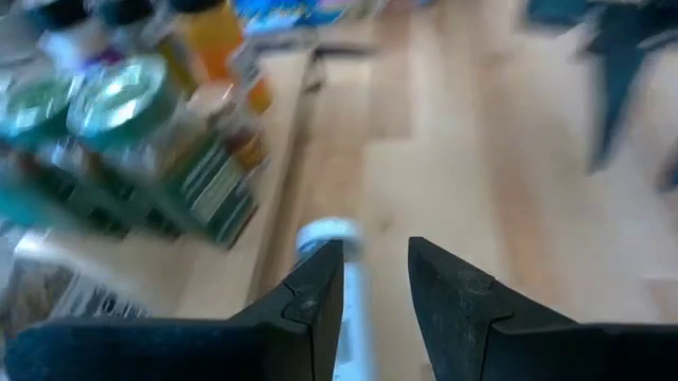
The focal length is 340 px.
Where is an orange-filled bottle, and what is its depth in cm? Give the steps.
Location: (208, 26)
Opposite edges: (202, 65), (244, 38)
Span in the image = √((244 - 202)² + (65 - 38)²) = 50 px
True span ≈ 3.6 cm
Depth = focal length · true span / span in the image = 340 · 3.6 / 50 = 24.5 cm
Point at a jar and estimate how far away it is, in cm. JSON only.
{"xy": [130, 118], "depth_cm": 13.9}
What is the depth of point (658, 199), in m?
0.234
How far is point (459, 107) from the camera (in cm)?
32.0
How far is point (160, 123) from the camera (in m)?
0.150
